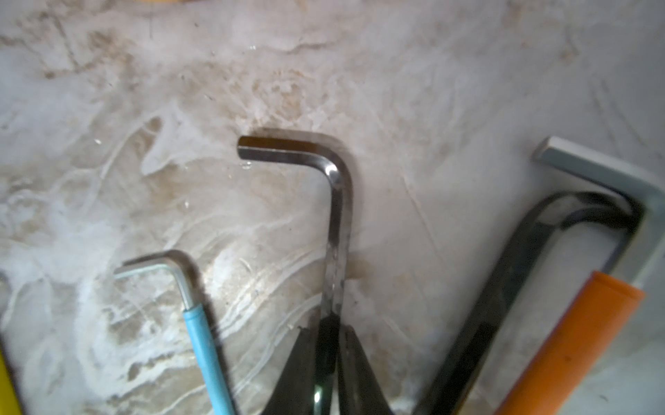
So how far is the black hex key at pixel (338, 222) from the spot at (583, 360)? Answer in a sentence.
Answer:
The distance is about 3.5 in.
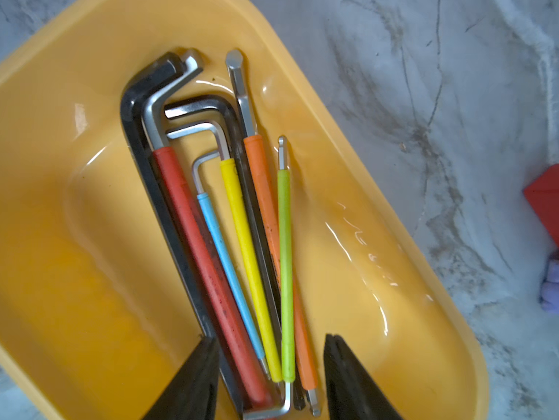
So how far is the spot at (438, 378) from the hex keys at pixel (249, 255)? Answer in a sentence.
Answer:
The distance is about 4.7 in.
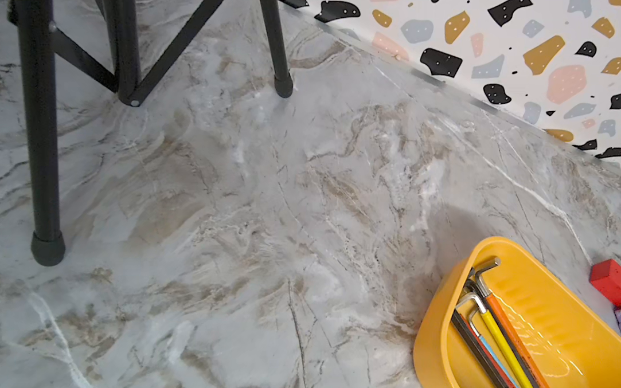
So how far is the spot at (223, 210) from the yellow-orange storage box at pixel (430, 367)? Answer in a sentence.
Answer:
The distance is about 8.5 in.
